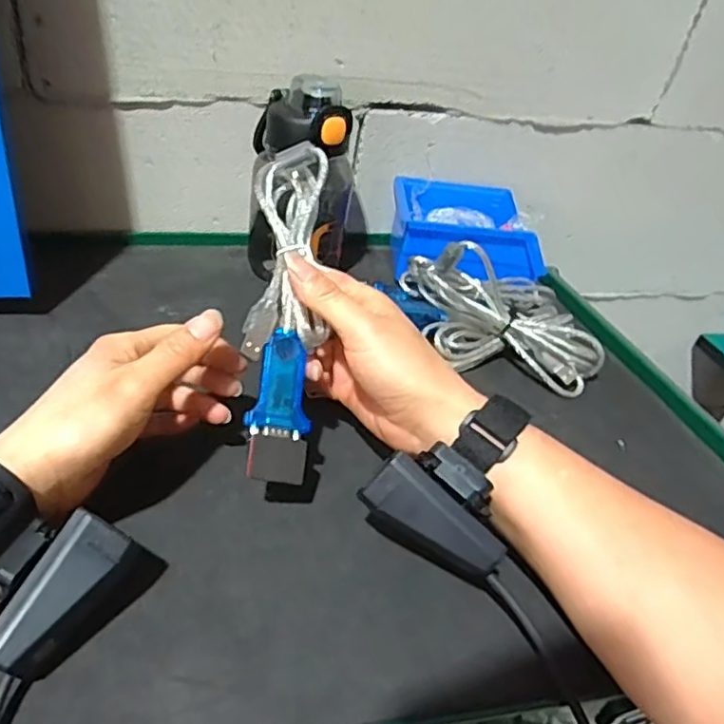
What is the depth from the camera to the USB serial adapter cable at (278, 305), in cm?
36.9
